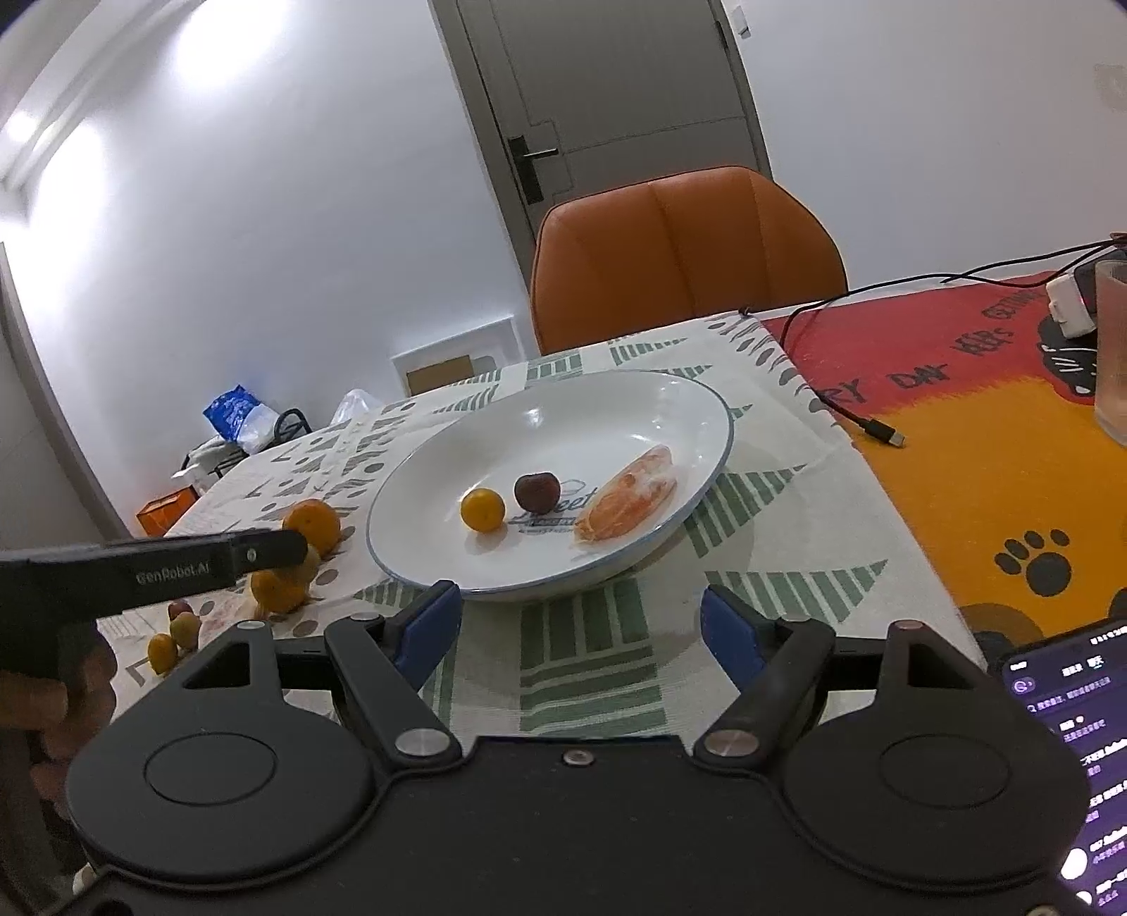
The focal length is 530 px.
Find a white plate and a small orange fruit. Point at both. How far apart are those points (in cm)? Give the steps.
White plate: at (581, 428), depth ≈ 34.5 cm
Small orange fruit: at (310, 516), depth ≈ 32.1 cm
Difference in the image plane ≈ 19.2 cm
Depth difference = 34.5 - 32.1 = 2.4 cm
Distance = sqrt(difference in the image plane^2 + depth difference^2) = sqrt(19.2^2 + 2.4^2) = 19.3 cm
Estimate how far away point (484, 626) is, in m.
0.233
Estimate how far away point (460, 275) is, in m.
1.631
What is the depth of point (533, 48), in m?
1.256
